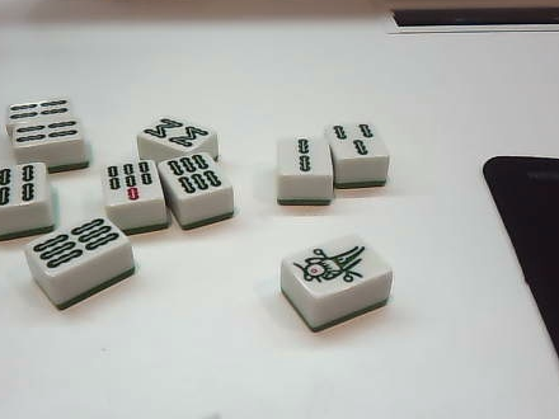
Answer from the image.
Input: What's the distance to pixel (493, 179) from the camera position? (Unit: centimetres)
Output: about 36.9 centimetres
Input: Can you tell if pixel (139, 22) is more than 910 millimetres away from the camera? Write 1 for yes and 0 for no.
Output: 0
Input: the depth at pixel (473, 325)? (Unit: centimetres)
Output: about 27.4 centimetres
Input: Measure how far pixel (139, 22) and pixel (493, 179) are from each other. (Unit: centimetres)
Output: about 42.0 centimetres
